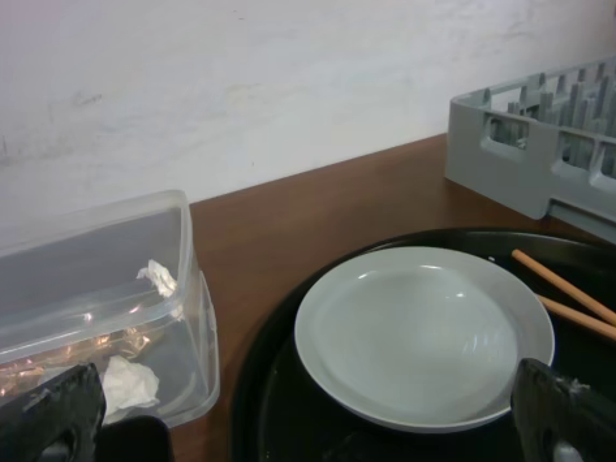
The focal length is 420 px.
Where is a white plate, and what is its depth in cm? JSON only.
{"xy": [421, 320], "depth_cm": 34.6}
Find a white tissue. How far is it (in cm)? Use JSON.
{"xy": [132, 381], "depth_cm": 28.9}
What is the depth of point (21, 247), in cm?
38.3
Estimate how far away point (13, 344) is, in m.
0.390
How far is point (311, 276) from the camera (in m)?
0.394
